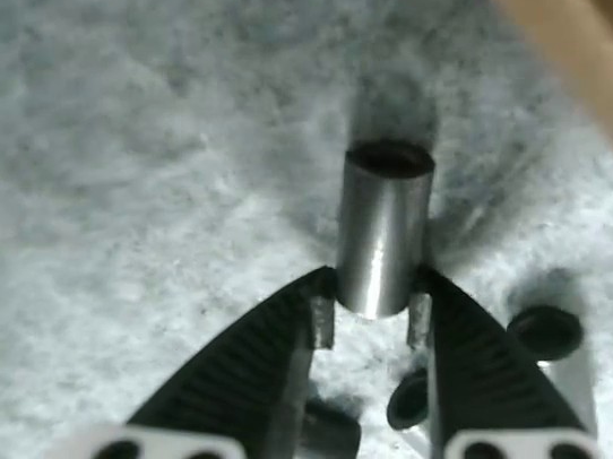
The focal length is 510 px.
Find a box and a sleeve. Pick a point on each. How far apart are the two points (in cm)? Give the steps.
Box: at (566, 65), depth ≈ 5.0 cm
Sleeve: at (385, 223), depth ≈ 9.8 cm
Offset across the image ≈ 2.5 cm
Depth offset = 9.8 - 5.0 = 4.8 cm
Total distance = √(offset across the image² + depth offset²) = √(2.5² + 4.8²) = 5.4 cm
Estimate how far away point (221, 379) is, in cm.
8.7
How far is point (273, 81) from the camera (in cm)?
10.4
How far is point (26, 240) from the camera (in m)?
0.13
